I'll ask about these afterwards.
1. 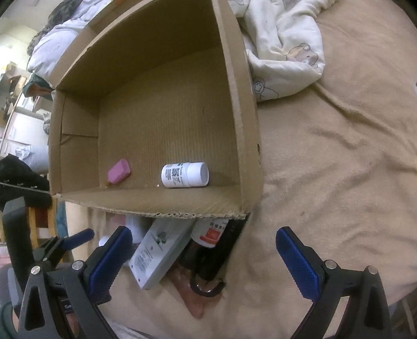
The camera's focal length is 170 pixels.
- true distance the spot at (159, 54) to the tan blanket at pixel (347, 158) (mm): 251
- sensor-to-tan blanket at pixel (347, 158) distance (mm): 132
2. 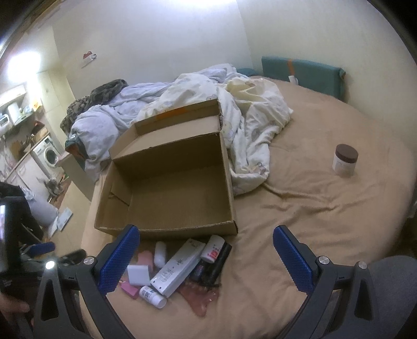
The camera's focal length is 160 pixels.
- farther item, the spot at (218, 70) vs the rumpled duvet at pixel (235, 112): spot at (218, 70)
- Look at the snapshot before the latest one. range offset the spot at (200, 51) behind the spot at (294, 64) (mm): 55
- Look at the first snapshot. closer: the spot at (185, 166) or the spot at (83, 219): spot at (185, 166)
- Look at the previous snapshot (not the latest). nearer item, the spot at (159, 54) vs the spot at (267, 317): spot at (267, 317)
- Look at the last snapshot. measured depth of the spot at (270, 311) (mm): 170
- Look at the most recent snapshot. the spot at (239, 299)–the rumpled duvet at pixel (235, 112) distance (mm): 476
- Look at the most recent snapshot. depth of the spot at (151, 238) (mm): 293
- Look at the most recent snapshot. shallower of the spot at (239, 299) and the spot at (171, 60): spot at (239, 299)
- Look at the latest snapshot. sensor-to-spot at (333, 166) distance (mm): 325
